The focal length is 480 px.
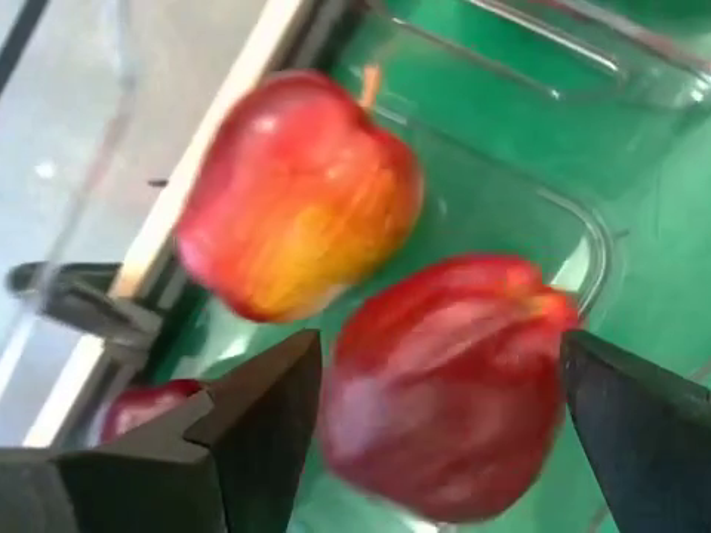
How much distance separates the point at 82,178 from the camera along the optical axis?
25.4 cm

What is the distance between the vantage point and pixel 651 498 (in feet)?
0.229

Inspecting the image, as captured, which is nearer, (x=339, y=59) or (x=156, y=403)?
(x=156, y=403)

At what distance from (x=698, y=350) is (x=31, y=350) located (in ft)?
1.019

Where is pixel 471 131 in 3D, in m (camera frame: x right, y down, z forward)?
(0.048, -0.056, 0.195)

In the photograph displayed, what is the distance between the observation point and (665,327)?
17.3 cm

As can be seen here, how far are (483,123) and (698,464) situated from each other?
0.159 m

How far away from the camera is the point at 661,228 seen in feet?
0.569

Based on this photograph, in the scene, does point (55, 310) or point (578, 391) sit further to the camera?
point (55, 310)

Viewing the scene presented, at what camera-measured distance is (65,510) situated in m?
0.038

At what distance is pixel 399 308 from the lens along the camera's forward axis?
0.428 ft

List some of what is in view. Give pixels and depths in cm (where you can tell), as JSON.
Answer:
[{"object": "red-orange apple", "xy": [298, 194], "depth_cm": 14.0}, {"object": "dark red apple", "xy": [437, 387]}]

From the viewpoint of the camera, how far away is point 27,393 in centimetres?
26.2

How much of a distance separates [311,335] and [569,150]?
0.139 m

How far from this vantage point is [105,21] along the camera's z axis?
0.251 meters

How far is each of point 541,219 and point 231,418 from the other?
0.507 ft

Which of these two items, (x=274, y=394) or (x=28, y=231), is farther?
(x=28, y=231)

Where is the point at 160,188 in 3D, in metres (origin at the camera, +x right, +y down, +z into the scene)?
(-0.092, -0.037, 0.238)
